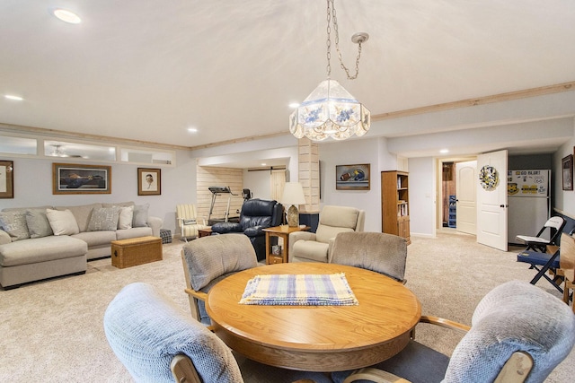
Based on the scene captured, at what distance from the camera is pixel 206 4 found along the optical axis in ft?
5.75

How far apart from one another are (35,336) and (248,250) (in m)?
1.98

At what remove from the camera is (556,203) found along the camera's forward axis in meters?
5.33

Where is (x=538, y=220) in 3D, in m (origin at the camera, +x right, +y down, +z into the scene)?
(5.00, 0.57, 5.69)

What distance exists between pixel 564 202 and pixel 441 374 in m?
4.98

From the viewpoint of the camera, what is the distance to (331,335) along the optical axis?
1.09 metres

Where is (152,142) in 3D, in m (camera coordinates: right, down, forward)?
(-3.13, -1.14, 6.62)

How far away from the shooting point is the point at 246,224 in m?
5.14

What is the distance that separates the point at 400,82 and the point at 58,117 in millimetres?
4907

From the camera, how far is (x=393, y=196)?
17.1 ft

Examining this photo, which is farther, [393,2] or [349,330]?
[393,2]

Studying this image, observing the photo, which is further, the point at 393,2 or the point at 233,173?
the point at 233,173

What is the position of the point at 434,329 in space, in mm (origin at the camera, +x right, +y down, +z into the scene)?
(1244, 1172, 2420)

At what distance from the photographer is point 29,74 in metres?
2.75

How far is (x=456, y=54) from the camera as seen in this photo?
2441mm

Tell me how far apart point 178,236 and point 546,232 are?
7.94m

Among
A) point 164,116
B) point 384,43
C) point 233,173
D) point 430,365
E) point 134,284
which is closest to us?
point 134,284

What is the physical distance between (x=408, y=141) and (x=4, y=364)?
574 cm

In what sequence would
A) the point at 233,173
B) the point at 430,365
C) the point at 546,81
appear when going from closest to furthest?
the point at 430,365 < the point at 546,81 < the point at 233,173

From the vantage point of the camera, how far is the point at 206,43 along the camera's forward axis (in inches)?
87.2

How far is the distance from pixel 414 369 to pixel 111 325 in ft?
3.80

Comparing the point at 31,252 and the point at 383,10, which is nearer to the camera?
the point at 383,10

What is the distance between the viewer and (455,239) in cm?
625
